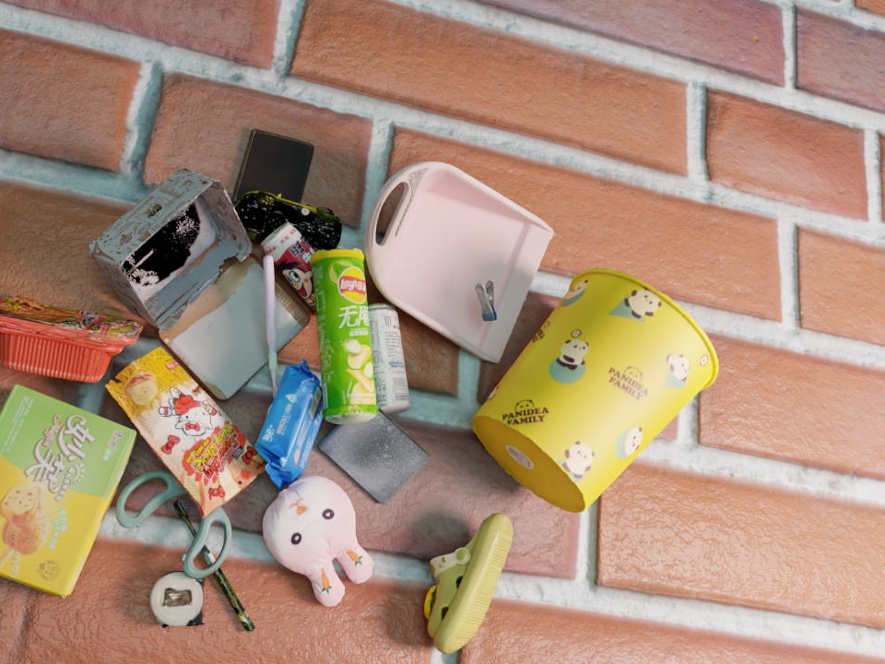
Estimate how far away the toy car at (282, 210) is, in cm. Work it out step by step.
Edge pixels: (237, 213), (341, 226)
True span across the view: about 14.6 cm
Span in pixels = sqrt((341 - 237)^2 + (226 - 213)^2) = 105 px
Focal length: about 850 px
Distance = focal length * true span / span in pixels = 850 * 14.6 / 105 = 118.2 cm
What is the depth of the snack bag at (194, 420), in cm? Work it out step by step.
Edge pixels: (134, 360), (238, 493)
True span across the view: about 21.1 cm
Span in pixels = sqrt((238 - 134)^2 + (493 - 360)^2) = 169 px
Distance = focal length * true span / span in pixels = 850 * 21.1 / 169 = 106.1 cm
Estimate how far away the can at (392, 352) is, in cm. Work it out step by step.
Edge pixels: (381, 303), (395, 413)
True span across the view: about 15.1 cm
Span in pixels = sqrt((395 - 381)^2 + (413 - 303)^2) = 111 px
Distance = focal length * true span / span in pixels = 850 * 15.1 / 111 = 115.6 cm
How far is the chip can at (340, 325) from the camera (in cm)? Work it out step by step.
Edge pixels: (337, 248), (351, 424)
True span across the view: about 22.5 cm
Span in pixels = sqrt((351 - 337)^2 + (424 - 248)^2) = 177 px
Distance = focal length * true span / span in pixels = 850 * 22.5 / 177 = 108.1 cm
